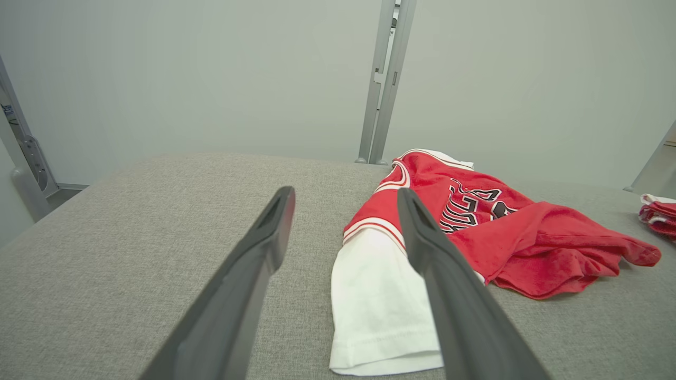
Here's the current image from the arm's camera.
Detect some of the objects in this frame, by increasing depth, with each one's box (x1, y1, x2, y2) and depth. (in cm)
- red and white jersey: [330, 149, 661, 376], 20.5 cm
- folded red cloth: [344, 149, 661, 299], 27.2 cm

